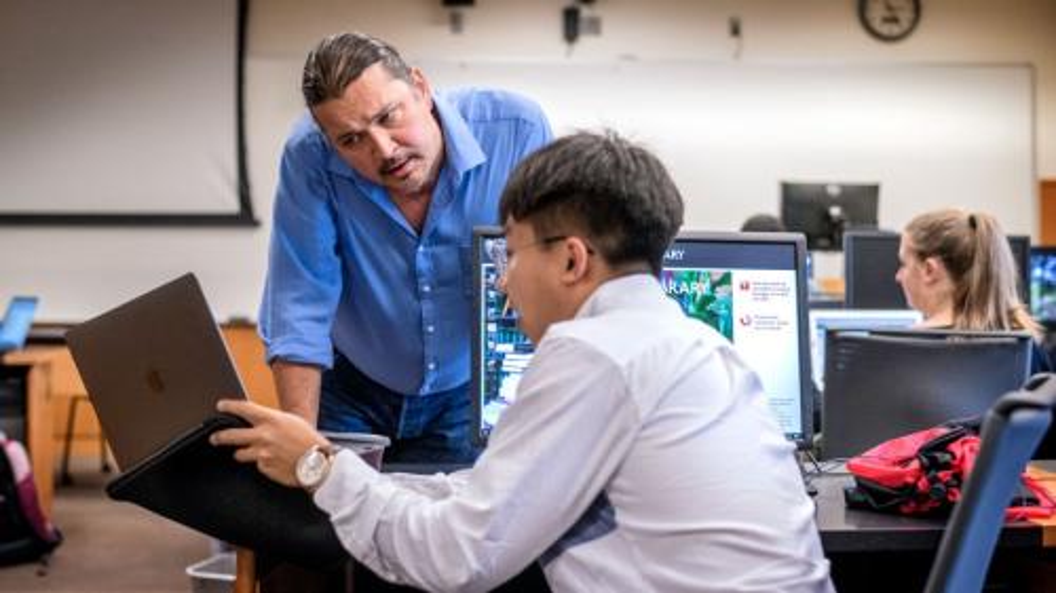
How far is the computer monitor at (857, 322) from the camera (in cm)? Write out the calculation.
Endpoints: (809, 319), (919, 319)
Physical size ≈ 25.9 cm
Size in the image = 919 - 809 = 110 px
Focal length ≈ 1160 px
Distance from the camera = focal length · physical size / size in the image = 1160 · 25.9 / 110 = 273.1 cm
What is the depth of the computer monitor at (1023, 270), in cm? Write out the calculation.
Endpoints: (1022, 235), (1022, 303)
Physical size ≈ 21.1 cm
Size in the image = 303 - 235 = 68 px
Distance from the camera = focal length · physical size / size in the image = 1160 · 21.1 / 68 = 359.9 cm
